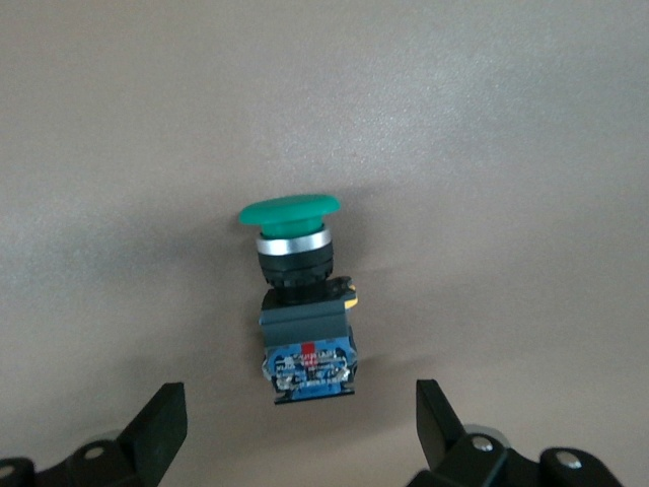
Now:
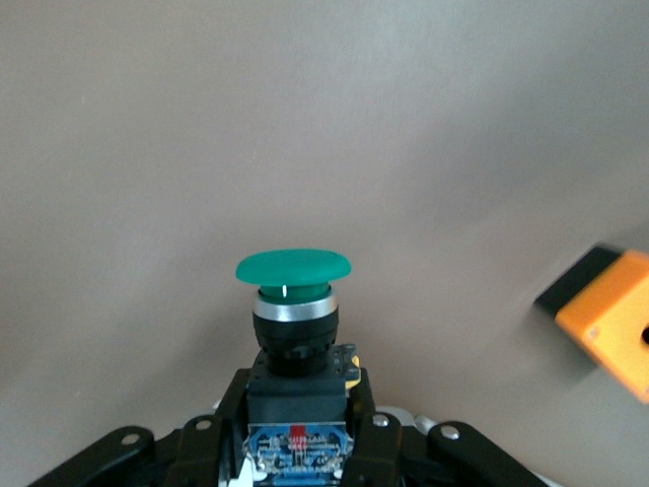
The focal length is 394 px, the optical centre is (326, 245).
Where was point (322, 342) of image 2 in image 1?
moved
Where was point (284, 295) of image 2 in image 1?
moved
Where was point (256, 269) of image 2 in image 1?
moved
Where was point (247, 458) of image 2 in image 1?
moved
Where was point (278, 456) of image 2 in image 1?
moved
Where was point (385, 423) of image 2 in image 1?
on the gripper
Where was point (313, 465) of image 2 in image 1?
moved
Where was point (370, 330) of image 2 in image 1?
out of view
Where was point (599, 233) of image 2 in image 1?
out of view
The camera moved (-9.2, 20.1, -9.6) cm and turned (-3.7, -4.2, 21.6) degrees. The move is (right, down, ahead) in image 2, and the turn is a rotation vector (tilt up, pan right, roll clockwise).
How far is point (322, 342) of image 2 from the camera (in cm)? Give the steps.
Match in image 1: it moved, so can't triangulate
Estimated depth ≈ 13.1 cm
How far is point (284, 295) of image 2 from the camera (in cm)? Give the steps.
Match in image 1: it moved, so can't triangulate
Estimated depth ≈ 12.6 cm
